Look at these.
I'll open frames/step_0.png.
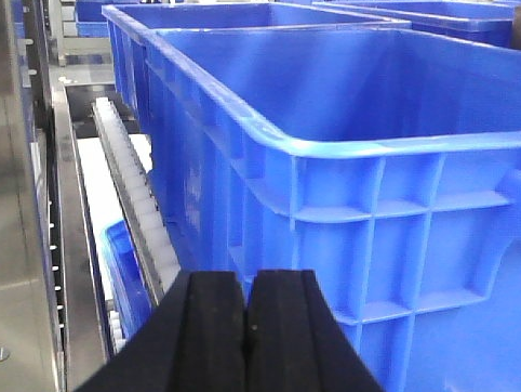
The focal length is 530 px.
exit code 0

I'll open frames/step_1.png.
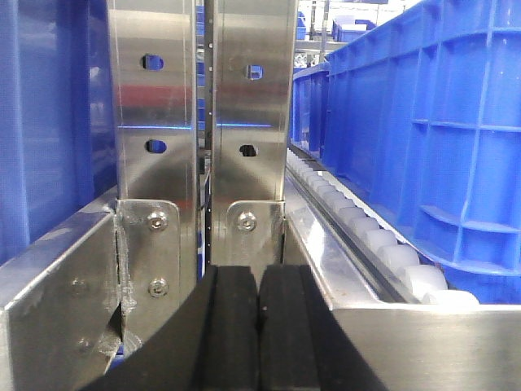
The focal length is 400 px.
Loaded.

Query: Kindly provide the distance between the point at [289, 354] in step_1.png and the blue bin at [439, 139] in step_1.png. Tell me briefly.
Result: Looks like 21.6 cm.
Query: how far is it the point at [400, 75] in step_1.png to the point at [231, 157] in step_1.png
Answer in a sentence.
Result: I'd say 15.5 cm.
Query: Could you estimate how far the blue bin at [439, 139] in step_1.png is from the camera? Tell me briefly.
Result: 24.9 cm, roughly.
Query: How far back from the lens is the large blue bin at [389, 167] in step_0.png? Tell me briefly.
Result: 22.9 cm or so.
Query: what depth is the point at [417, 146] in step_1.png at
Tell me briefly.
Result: Roughly 27.5 cm.
